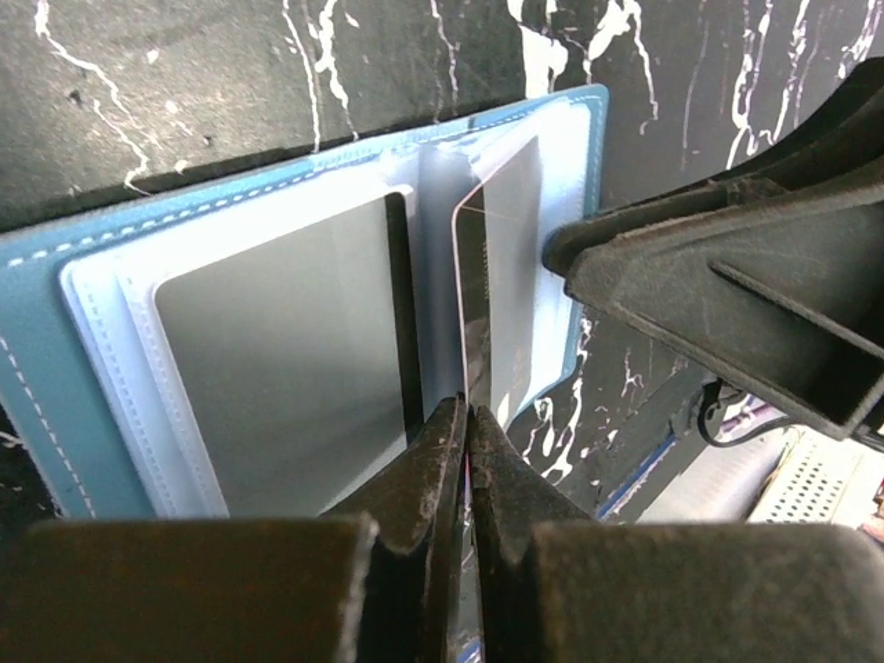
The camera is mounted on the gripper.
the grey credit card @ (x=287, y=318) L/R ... Left
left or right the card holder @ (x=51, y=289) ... Left
